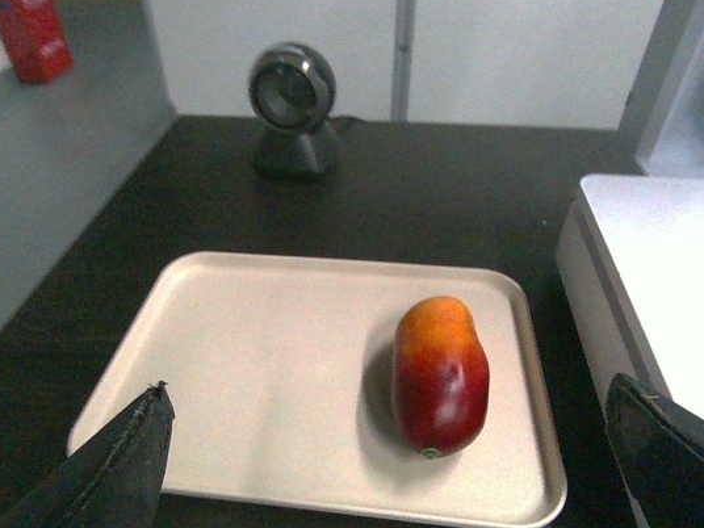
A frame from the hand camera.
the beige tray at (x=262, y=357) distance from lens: 39 centimetres
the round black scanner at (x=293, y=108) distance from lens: 56 centimetres
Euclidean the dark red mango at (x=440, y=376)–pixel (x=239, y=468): 14 centimetres
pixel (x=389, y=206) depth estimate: 54 centimetres
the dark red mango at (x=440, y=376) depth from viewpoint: 30 centimetres
